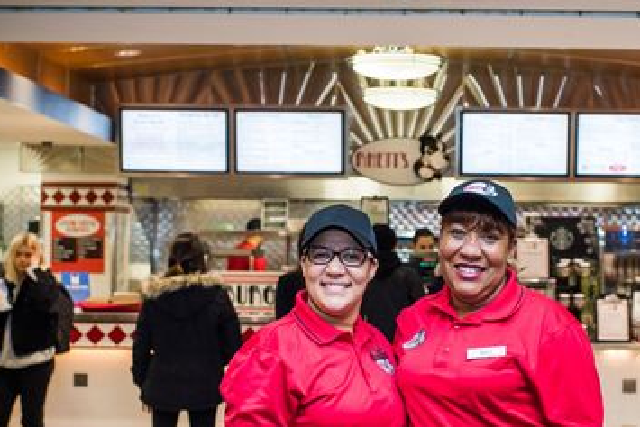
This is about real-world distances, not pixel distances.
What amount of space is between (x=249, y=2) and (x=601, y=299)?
3.70 metres

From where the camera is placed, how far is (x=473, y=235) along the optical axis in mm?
2654

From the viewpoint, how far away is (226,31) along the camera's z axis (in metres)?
5.82

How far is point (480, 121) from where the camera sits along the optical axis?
8.69 meters

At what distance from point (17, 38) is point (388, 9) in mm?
2016

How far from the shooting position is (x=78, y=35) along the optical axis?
5.96 metres

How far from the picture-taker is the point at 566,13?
522 cm

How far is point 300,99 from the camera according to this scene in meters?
10.8

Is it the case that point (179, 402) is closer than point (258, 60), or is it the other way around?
point (179, 402)

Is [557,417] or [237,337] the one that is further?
[237,337]

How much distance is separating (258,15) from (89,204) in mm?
6097

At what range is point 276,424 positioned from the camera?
2.45 metres

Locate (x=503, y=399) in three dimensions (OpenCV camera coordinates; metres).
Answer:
(0.40, 0.40, 2.53)

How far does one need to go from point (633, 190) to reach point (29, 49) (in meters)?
5.57

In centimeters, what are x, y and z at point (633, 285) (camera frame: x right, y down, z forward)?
(220, 51, 810)

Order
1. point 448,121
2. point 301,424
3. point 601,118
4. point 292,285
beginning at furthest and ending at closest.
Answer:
point 448,121, point 601,118, point 292,285, point 301,424

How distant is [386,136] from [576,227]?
10.5ft

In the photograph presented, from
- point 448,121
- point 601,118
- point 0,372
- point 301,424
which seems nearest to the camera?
point 301,424

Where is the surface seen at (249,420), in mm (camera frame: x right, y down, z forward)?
(-144, 428, 2439)

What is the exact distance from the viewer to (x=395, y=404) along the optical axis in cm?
255

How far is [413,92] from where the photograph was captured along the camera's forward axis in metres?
9.01

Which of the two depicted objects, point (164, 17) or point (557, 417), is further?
point (164, 17)

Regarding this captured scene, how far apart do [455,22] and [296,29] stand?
79 centimetres
